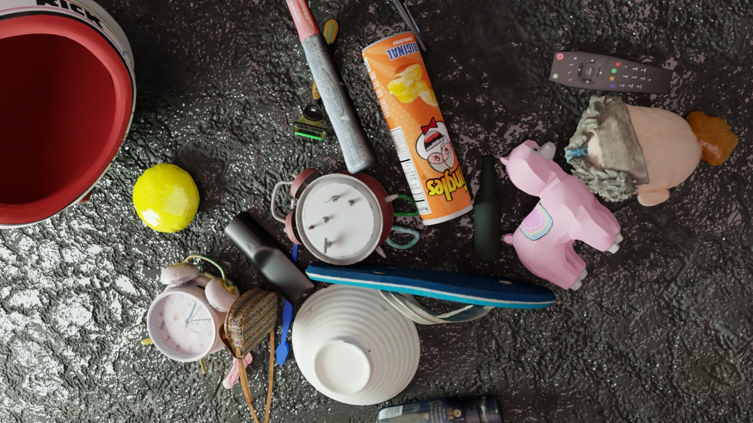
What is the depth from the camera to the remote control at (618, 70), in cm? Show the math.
Edge pixels: (551, 66), (670, 83)
Real span parallel to the image plane ≈ 13.2 cm
Span in the image = √((670 − 551)² + (83 − 66)²) = 120 px
Focal length ≈ 540 px
Depth = focal length × real span ÷ span in the image = 540 × 13.2 ÷ 120 = 59.4 cm
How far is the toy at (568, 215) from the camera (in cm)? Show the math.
Edge pixels: (522, 142), (614, 253)
Real span parallel to the image plane ≈ 16.2 cm
Span in the image = √((614 − 522)² + (253 − 142)²) = 144 px
Depth = focal length × real span ÷ span in the image = 540 × 16.2 ÷ 144 = 60.8 cm
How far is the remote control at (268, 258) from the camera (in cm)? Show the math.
Edge pixels: (232, 219), (304, 298)
Real span parallel to the image plane ≈ 14.0 cm
Span in the image = √((304 − 232)² + (298 − 219)²) = 107 px
Depth = focal length × real span ÷ span in the image = 540 × 14.0 ÷ 107 = 70.7 cm
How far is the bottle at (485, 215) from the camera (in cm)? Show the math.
Edge pixels: (487, 156), (486, 262)
Real span parallel to the image plane ≈ 12.5 cm
Span in the image = √((487 − 486)² + (262 − 156)²) = 106 px
Depth = focal length × real span ÷ span in the image = 540 × 12.5 ÷ 106 = 63.7 cm
